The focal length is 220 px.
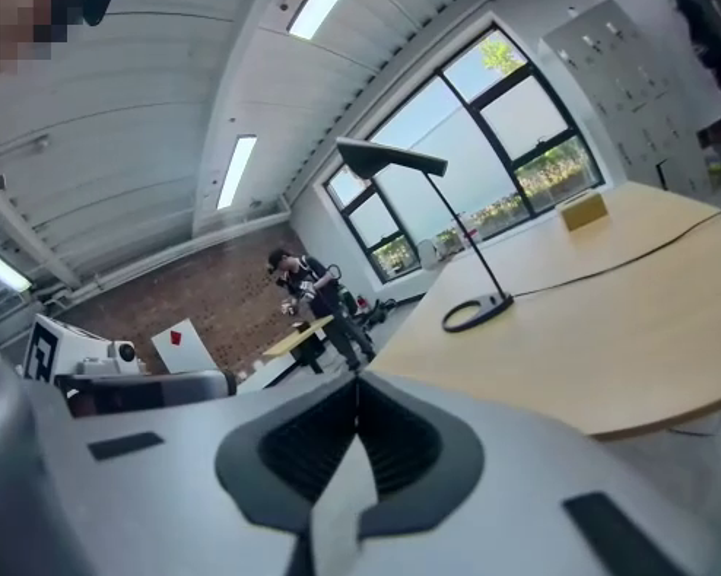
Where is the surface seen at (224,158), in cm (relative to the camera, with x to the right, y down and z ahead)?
(-161.9, -149.1, 206.5)

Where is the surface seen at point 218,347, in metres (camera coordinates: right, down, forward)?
(-2.139, 0.947, 2.979)

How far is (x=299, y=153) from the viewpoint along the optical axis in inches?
115.13

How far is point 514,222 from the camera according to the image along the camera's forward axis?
2.341 meters

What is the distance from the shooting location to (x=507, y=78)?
152.3 cm

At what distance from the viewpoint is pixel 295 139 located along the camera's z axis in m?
2.516

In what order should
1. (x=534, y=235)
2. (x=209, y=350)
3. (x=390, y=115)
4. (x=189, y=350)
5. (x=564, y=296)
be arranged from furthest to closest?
1. (x=209, y=350)
2. (x=390, y=115)
3. (x=189, y=350)
4. (x=534, y=235)
5. (x=564, y=296)

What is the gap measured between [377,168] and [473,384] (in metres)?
0.558

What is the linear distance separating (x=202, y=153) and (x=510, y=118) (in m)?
3.304

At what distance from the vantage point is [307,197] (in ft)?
12.460

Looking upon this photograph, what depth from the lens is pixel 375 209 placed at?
3426 mm

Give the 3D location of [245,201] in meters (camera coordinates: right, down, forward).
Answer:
(-2.000, -1.460, 3.369)

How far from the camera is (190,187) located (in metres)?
2.145

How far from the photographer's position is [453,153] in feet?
7.769

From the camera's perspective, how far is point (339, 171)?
136.40 inches

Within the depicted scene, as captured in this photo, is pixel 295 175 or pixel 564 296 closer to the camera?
pixel 564 296

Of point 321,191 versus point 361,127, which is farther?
point 321,191

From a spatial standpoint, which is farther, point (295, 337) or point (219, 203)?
point (219, 203)

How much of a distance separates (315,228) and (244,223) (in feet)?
4.307

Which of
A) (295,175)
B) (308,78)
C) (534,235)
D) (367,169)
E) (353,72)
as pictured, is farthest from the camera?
(295,175)

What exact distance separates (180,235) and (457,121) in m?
4.351

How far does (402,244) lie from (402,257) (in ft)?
0.765

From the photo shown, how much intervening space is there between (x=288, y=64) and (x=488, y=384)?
252.2 cm
